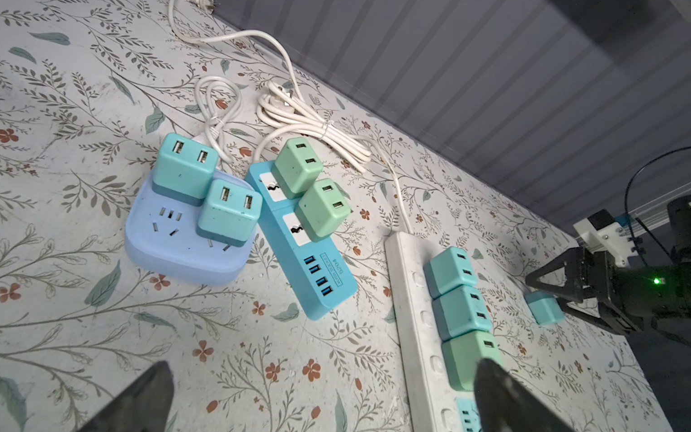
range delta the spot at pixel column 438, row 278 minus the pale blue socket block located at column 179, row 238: 5 inches.
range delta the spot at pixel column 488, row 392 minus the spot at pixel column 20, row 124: -6 inches.
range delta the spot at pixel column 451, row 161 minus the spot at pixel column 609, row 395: 8 inches.
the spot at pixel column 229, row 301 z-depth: 10 inches.
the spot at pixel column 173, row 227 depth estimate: 9 inches.
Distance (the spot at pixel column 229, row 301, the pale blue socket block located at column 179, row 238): 3 inches.
